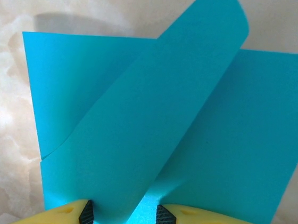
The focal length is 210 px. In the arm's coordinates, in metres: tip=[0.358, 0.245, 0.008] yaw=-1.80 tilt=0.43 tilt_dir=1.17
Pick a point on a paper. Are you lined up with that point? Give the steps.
Paper: pixel (134, 128)
Going straight down, the gripper lands at: (129, 209)
Offset right in the image ≈ 0.002 m
Offset up in the image ≈ 0.040 m
Image right, in the arm's axes = (cos(yaw), sin(yaw)) = (cos(-1.80), sin(-1.80)) = (-0.227, -0.974)
Image up, in the arm's axes = (-sin(yaw), cos(yaw)) = (0.974, -0.227)
Move = offset right × image right + offset up × image up = 0.002 × (-0.227, -0.974) + 0.040 × (0.974, -0.227) = (0.039, -0.011) m
New position = tip + move = (0.358, 0.245) + (0.039, -0.011) = (0.397, 0.234) m
Length of the move = √(0.039² + (-0.011)²) = 0.041 m
Lined up (within 0.02 m)? 0.041 ≥ 0.02, so no
